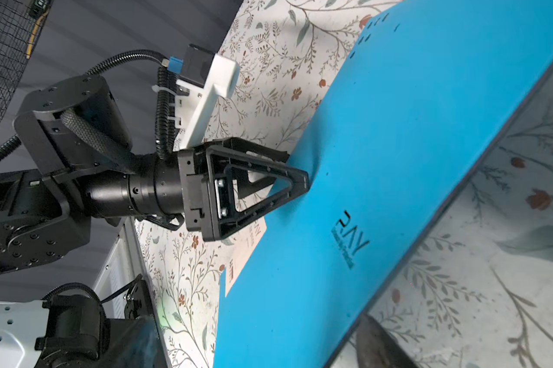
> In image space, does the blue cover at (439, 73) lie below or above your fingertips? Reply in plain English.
The blue cover at (439, 73) appears above the fingertips in the picture.
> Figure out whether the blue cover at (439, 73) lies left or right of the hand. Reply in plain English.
Right for the blue cover at (439, 73).
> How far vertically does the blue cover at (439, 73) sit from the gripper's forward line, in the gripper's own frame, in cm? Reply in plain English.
Offset is 6.5 cm up.
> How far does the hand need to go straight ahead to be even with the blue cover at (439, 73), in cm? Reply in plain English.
Something like 6.6 cm.
